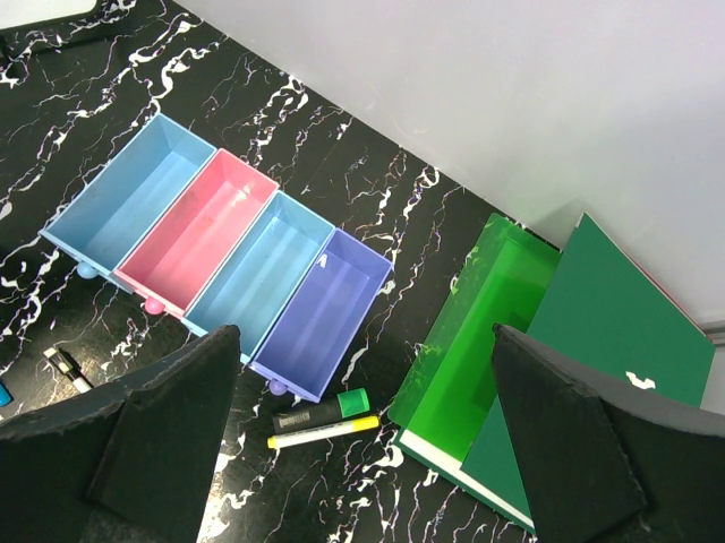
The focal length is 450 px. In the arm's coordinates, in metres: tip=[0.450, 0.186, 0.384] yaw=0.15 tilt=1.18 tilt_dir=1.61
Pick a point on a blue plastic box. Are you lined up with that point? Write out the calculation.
Blue plastic box: pixel (99, 229)
Spot straight below the gripper: (286, 385)
Error right in the image ≈ -0.203 m
Error up in the image ≈ 0.167 m
Image right, in the arm's axes = (cos(yaw), sin(yaw)) = (cos(0.15), sin(0.15)) = (0.989, 0.149)
Image up, in the arm's axes = (-sin(yaw), cos(yaw)) = (-0.149, 0.989)
Move = error right × image right + error up × image up = -0.203 × (0.989, 0.149) + 0.167 × (-0.149, 0.989) = (-0.226, 0.135) m
Goal = tip + move = (0.450, 0.186) + (-0.226, 0.135) = (0.224, 0.321) m
Length of the move = √((-0.226)² + 0.135²) = 0.263 m
Lined up (within 0.02 m)? 0.263 ≥ 0.02, so no
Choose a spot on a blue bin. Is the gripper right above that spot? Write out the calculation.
Blue bin: pixel (300, 355)
Spot straight below the gripper: (286, 385)
Error right in the image ≈ 0.021 m
Error up in the image ≈ 0.037 m
Image right, in the arm's axes = (cos(yaw), sin(yaw)) = (cos(0.15), sin(0.15)) = (0.989, 0.149)
Image up, in the arm's axes = (-sin(yaw), cos(yaw)) = (-0.149, 0.989)
Move = error right × image right + error up × image up = 0.021 × (0.989, 0.149) + 0.037 × (-0.149, 0.989) = (0.015, 0.040) m
Goal = tip + move = (0.450, 0.186) + (0.015, 0.040) = (0.465, 0.226) m
Length of the move = √(0.015² + 0.040²) = 0.043 m
Lined up (within 0.02 m)? 0.043 ≥ 0.02, so no
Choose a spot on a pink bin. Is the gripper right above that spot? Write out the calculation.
Pink bin: pixel (179, 255)
Spot straight below the gripper: (286, 385)
Error right in the image ≈ -0.119 m
Error up in the image ≈ 0.145 m
Image right, in the arm's axes = (cos(yaw), sin(yaw)) = (cos(0.15), sin(0.15)) = (0.989, 0.149)
Image up, in the arm's axes = (-sin(yaw), cos(yaw)) = (-0.149, 0.989)
Move = error right × image right + error up × image up = -0.119 × (0.989, 0.149) + 0.145 × (-0.149, 0.989) = (-0.139, 0.126) m
Goal = tip + move = (0.450, 0.186) + (-0.139, 0.126) = (0.311, 0.312) m
Length of the move = √((-0.139)² + 0.126²) = 0.188 m
Lined up (within 0.02 m)? 0.188 ≥ 0.02, so no
